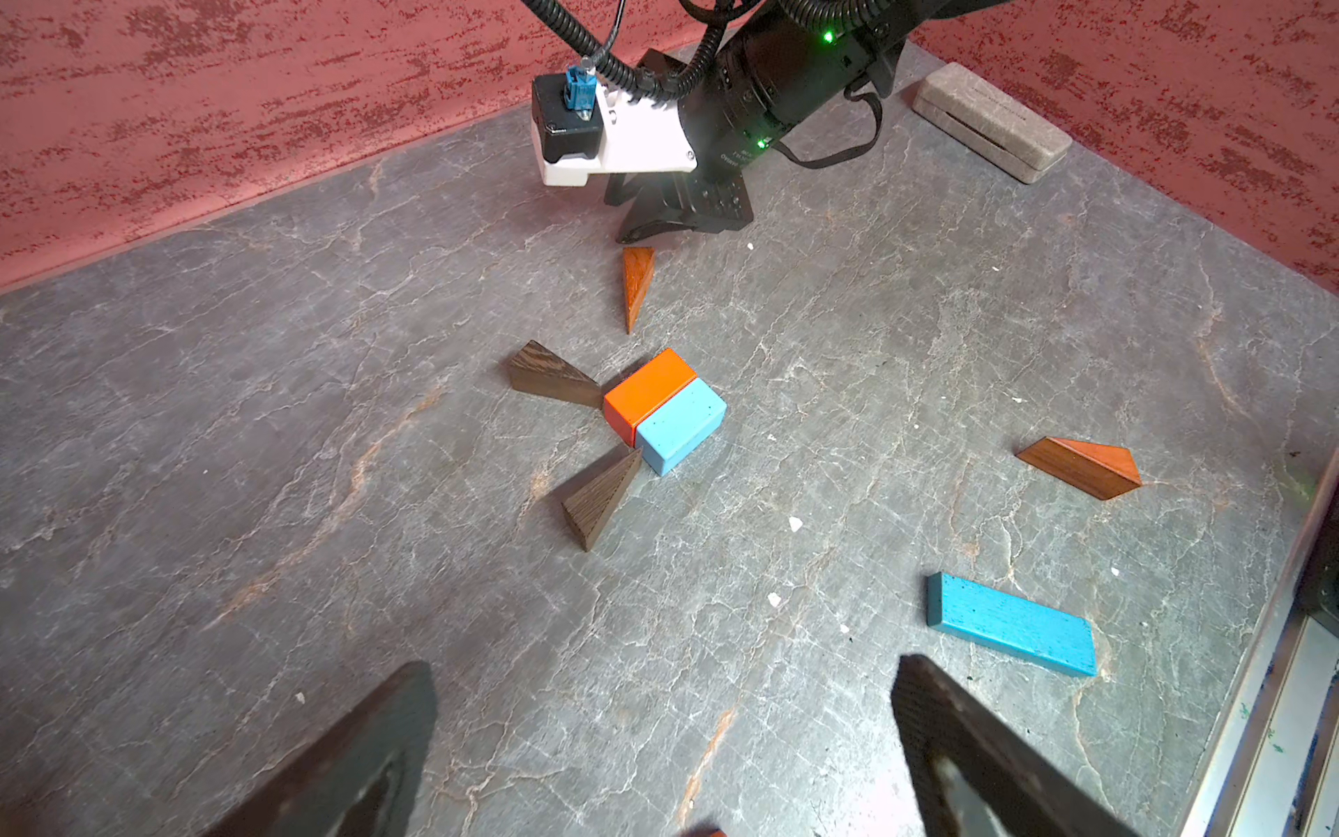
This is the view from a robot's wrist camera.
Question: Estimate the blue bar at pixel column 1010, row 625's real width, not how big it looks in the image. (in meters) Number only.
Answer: 0.033

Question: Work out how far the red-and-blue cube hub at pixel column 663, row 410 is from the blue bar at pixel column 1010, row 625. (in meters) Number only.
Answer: 0.238

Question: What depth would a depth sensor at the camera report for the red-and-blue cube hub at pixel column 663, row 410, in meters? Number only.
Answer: 0.306

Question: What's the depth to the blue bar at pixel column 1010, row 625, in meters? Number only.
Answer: 0.276

